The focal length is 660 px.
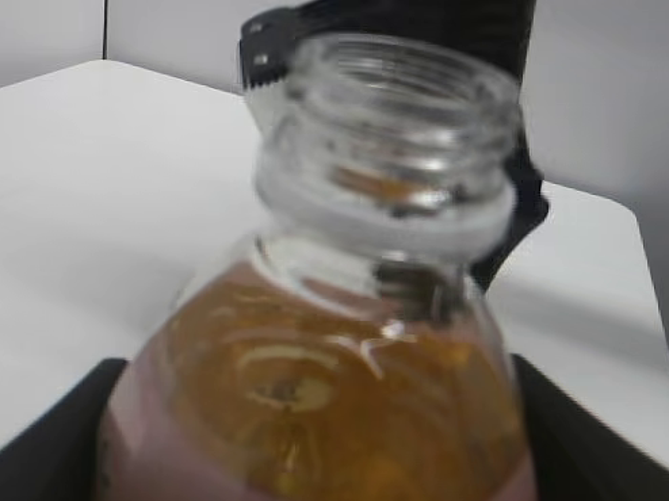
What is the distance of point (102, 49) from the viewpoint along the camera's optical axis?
2.182 feet

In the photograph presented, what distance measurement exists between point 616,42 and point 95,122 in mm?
430

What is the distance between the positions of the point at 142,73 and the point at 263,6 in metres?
0.142

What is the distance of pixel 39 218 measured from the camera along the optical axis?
1.268 feet

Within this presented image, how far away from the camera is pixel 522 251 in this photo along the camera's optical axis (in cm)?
48.0

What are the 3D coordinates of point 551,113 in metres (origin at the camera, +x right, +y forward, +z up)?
(0.190, 0.594, 0.121)

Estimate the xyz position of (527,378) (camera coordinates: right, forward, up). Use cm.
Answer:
(3.0, 10.9, -2.0)

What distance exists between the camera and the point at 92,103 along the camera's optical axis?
0.558 metres

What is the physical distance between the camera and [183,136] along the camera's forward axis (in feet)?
1.763

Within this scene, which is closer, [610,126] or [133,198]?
[133,198]

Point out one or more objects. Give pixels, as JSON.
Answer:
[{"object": "bottle", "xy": [322, 424]}]

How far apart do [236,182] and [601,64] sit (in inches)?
12.73

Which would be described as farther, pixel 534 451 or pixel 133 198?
pixel 133 198

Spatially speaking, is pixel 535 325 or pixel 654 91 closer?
pixel 535 325

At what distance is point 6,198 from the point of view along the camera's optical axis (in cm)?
39.7

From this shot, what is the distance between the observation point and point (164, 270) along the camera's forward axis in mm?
369

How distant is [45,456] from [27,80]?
57.0 centimetres

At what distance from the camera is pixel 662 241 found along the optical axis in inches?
24.46
